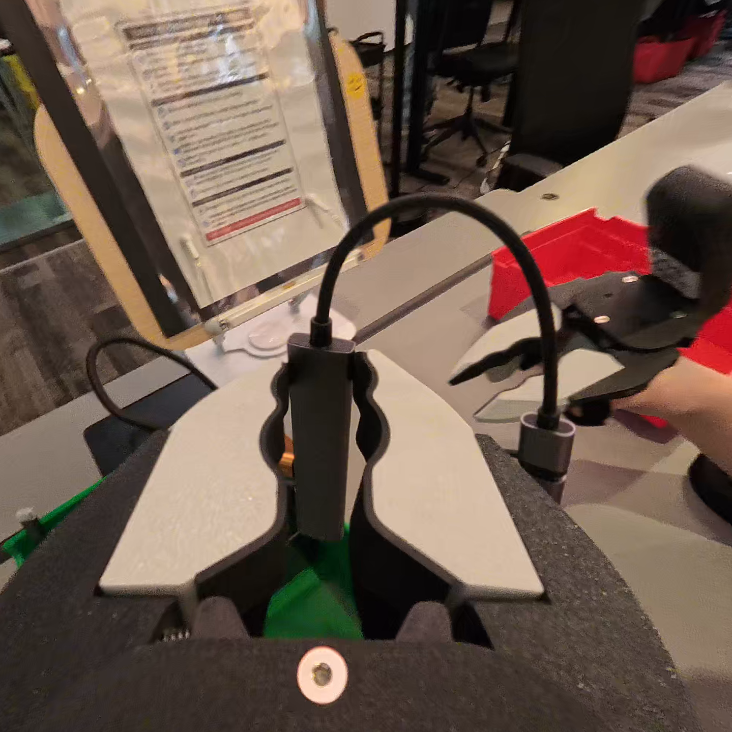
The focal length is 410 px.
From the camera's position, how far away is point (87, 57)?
315mm

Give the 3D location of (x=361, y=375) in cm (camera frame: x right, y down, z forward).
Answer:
(-0.2, 0.3, 11.9)

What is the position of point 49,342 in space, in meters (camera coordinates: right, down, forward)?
(-1.429, -0.103, 1.711)

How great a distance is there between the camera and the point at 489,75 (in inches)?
99.31

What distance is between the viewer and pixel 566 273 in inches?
28.43

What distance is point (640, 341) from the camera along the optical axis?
0.925 ft

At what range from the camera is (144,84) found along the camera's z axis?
0.344 m

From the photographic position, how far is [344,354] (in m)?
0.128

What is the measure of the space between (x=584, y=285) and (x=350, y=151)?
0.311 metres

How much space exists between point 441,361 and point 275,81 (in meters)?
0.378

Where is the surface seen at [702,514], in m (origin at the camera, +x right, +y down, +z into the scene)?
(0.328, 0.150, 0.433)

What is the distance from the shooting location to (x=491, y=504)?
78 millimetres

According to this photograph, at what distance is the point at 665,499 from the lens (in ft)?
1.453

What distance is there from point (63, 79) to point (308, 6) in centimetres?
23.9

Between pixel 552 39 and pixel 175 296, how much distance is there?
1.473 meters

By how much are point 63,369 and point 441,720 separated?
1998 millimetres

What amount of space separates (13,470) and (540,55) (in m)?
1.652

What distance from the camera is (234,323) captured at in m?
0.426
